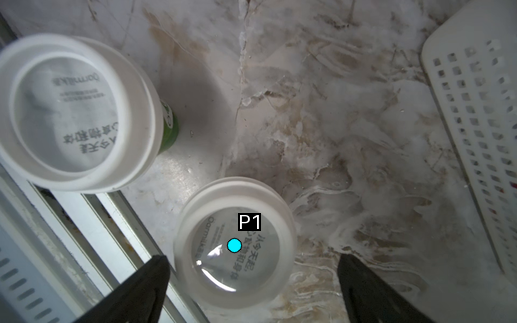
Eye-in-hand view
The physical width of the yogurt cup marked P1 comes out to 6 cm.
